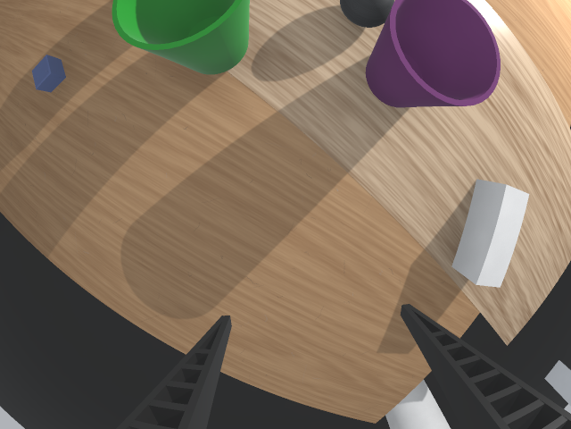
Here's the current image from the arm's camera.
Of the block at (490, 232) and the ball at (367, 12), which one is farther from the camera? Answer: block
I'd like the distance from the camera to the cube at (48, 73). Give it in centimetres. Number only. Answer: 15.6
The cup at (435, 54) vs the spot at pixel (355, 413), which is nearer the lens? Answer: cup at (435, 54)
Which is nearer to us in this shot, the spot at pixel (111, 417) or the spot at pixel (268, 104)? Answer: spot at pixel (268, 104)
